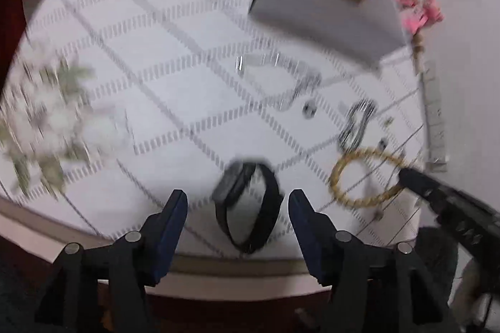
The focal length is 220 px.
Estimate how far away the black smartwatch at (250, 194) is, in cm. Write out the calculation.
Physical span ≈ 7.0 cm
Edge pixels: (228, 237), (266, 164)
Span in pixels = √((266 - 228)² + (237 - 164)²) = 82 px
Distance from the camera = focal length × physical span / span in pixels = 220 × 7.0 / 82 = 18.8 cm
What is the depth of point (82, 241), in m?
0.134
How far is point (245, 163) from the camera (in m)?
0.180
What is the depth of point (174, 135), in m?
0.168
